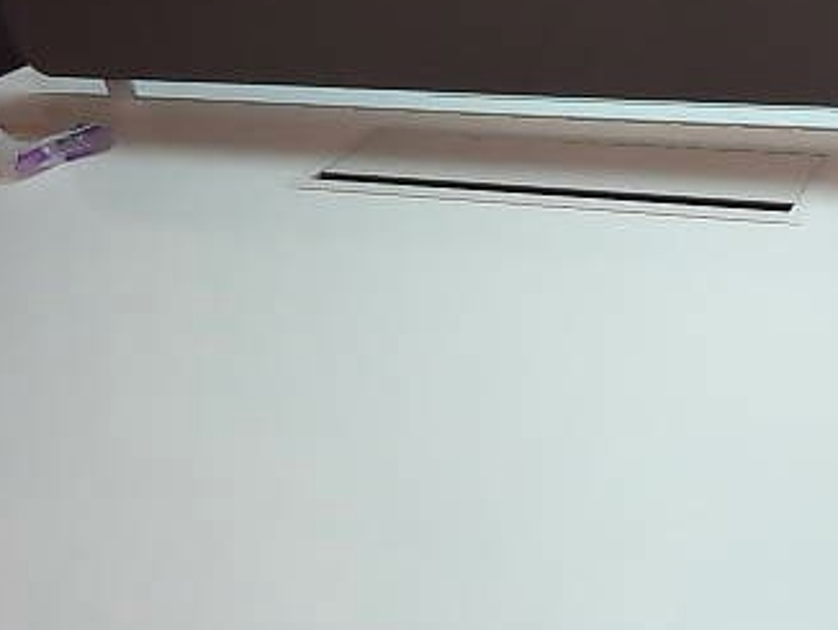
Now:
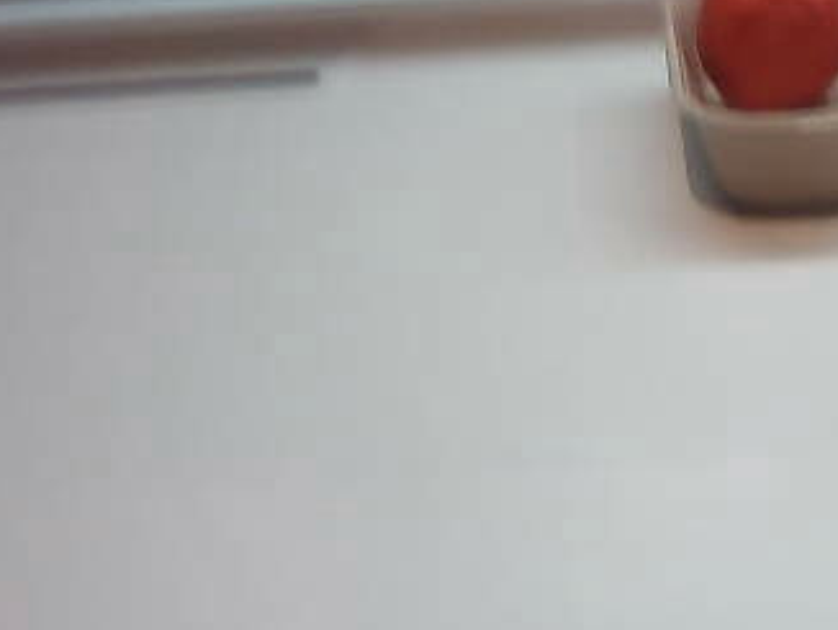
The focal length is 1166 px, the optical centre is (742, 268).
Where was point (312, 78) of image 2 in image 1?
[784, 206]
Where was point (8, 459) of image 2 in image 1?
[558, 546]
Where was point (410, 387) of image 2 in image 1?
out of view
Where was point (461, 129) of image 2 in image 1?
out of view
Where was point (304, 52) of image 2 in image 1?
[779, 179]
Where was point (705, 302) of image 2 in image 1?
out of view
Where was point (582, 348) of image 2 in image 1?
out of view
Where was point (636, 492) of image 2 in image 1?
out of view
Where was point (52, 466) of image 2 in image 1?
[589, 562]
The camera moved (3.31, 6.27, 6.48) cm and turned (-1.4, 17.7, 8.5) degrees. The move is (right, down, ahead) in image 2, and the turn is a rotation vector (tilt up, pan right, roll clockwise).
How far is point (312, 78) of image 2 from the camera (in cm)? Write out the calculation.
Match in image 1: (784, 206)
Lens distortion: small
Without the rotation = (784, 206) rotated by (1.4, -17.7, -8.5) degrees = (404, 196)
Shift in y = 196 - 78 = 118 px
Pixels from centre = 196 - 268 = -72 px
Depth = (focal length * move down - pixels from centre * move ahead) / shift = (1166 * 6.27 - (-72) * 6.48) / 118 = (7310.82 - (-466.56)) / 118 = 7777.38 / 118 = 65.9 cm
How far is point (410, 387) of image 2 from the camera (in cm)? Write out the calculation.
Match in image 1: out of view, so can't triangulate
Estimated depth ~ 39.7 cm
